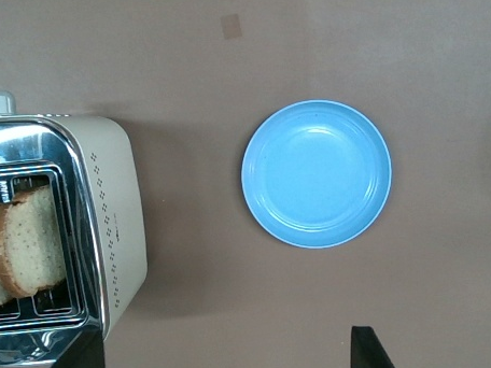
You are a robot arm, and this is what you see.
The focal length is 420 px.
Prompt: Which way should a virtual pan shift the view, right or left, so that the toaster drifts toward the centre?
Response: left

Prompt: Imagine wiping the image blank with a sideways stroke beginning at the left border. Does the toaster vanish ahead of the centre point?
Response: yes

